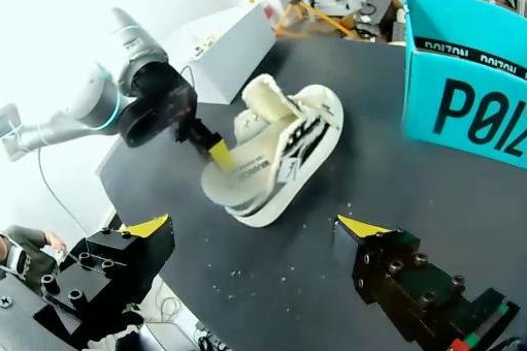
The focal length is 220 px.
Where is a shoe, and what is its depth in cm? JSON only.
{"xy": [287, 135], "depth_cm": 26.0}
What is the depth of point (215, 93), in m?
0.508
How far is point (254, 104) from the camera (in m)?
0.298
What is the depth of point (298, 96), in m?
0.316
